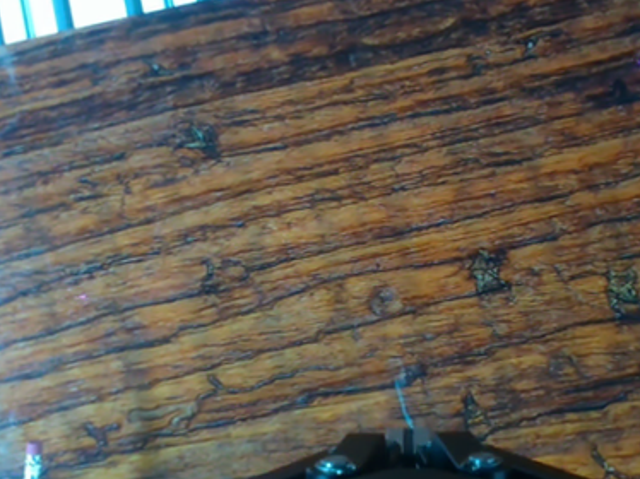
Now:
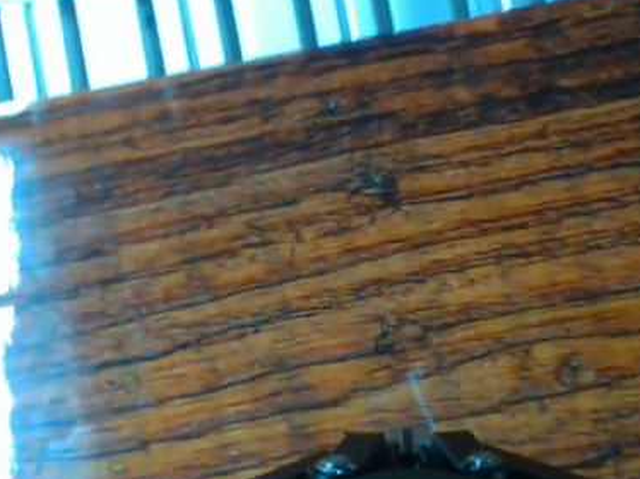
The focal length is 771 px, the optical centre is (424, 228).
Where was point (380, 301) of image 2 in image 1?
[205, 246]
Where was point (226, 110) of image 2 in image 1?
[59, 74]
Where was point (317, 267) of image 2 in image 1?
[145, 216]
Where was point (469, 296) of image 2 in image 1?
[287, 238]
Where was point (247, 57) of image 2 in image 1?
[78, 25]
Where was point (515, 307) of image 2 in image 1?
[329, 245]
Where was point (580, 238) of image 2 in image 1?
[386, 181]
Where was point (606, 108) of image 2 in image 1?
[405, 63]
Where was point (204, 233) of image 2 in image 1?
[40, 188]
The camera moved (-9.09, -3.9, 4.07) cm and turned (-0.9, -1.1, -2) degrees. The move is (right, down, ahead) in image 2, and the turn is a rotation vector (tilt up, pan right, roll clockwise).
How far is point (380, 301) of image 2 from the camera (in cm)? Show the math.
Match in image 1: (205, 246)
Lens distortion: small
Without the rotation = (205, 246) rotated by (0.9, 1.1, 2) degrees = (221, 226)
Disparity in x = 221 − 380 = -159 px
Pixels from centre = 221 − 424 = -203 px
Depth = (focal length × move right − pixels from centre × move ahead) ÷ disparity = (771 × (-9.09) − (-203) × 4.07) ÷ (-159) = (-7008.39 − (-826.21)) ÷ (-159) = -6182.18 ÷ (-159) = 38.9 cm
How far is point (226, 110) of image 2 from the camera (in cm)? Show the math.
Match in image 1: (59, 74)
Lens distortion: small
Without the rotation = (59, 74) rotated by (0.9, 1.1, 2) degrees = (82, 50)
Disparity in x = 82 − 226 = -144 px
Pixels from centre = 82 − 424 = -342 px
Depth = (focal length × move right − pixels from centre × move ahead) ÷ disparity = (771 × (-9.09) − (-342) × 4.07) ÷ (-144) = (-7008.39 − (-1391.94)) ÷ (-144) = -5616.45 ÷ (-144) = 39.0 cm
